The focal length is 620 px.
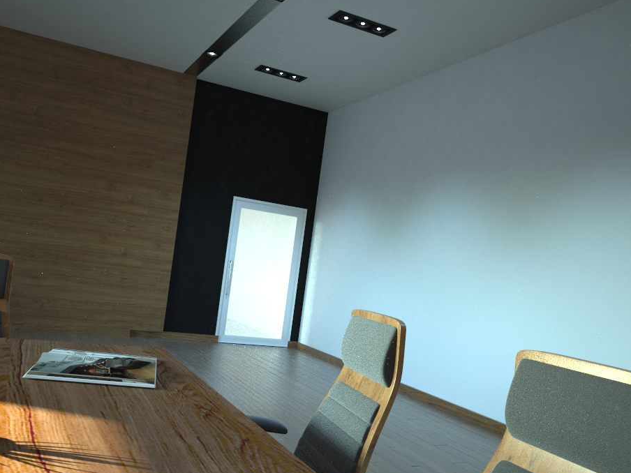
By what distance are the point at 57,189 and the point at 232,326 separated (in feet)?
10.1

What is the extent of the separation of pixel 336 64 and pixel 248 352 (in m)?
3.93

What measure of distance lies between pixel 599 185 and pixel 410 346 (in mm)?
2807

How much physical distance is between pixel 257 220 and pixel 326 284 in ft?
4.68

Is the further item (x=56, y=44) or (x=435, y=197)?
(x=56, y=44)

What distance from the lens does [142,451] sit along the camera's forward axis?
132 cm

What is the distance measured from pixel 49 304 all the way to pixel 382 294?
4292 mm

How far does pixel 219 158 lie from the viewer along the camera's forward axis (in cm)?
903

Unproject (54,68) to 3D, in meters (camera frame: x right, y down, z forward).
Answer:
(-3.33, -2.15, 7.98)

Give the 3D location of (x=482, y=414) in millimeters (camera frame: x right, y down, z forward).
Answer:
(1567, 1665, 5733)

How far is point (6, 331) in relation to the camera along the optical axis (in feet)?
9.23

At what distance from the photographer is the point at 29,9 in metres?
7.03

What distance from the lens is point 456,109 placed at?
6.81 m

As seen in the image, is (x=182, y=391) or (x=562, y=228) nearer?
(x=182, y=391)

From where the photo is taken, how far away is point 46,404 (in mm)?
1580

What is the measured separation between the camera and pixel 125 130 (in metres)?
8.36

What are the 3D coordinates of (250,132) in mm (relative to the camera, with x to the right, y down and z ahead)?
(-956, -1541, 9230)

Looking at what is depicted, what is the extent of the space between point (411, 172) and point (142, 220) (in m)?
3.70

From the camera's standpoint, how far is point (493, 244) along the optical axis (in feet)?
19.5

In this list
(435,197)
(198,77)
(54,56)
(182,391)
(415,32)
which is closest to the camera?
(182,391)

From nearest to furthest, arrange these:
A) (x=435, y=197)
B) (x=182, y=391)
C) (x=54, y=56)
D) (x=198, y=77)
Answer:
(x=182, y=391)
(x=435, y=197)
(x=54, y=56)
(x=198, y=77)

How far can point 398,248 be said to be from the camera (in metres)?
7.42

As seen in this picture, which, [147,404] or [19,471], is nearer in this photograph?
[19,471]
